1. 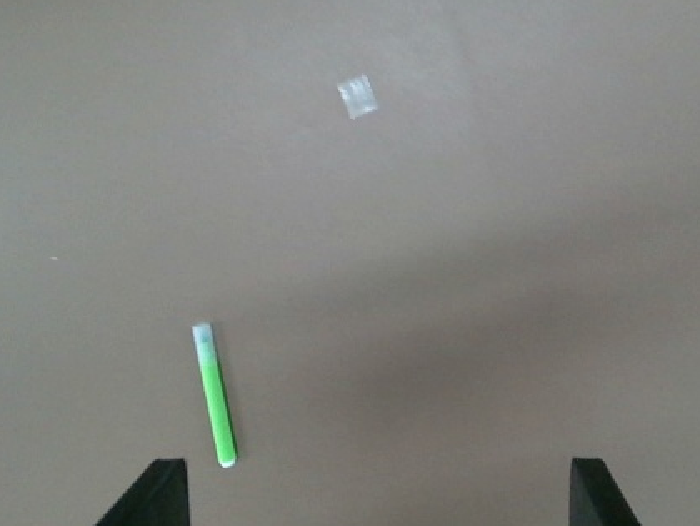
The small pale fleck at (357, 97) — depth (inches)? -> Approximately 21.2 inches.
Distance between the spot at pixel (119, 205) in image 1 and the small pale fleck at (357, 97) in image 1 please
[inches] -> It comes to 9.0 inches.
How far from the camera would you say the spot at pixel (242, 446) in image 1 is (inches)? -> Looks like 24.0 inches.
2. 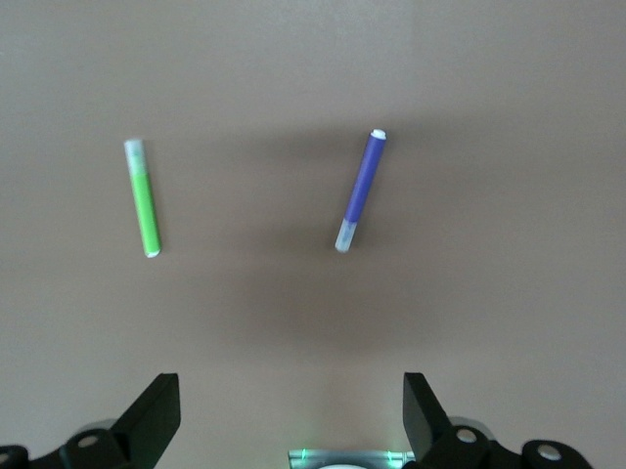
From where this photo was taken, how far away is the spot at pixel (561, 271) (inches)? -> Roughly 16.2 inches.
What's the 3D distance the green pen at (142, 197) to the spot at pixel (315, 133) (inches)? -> Roughly 7.8 inches in a straight line.
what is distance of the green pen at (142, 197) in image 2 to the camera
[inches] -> That's 16.0 inches.
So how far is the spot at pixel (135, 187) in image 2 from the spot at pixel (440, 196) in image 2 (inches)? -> ~12.6 inches
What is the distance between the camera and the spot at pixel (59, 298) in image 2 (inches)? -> Looks like 19.0 inches.
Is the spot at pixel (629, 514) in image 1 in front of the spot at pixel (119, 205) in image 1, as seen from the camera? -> yes
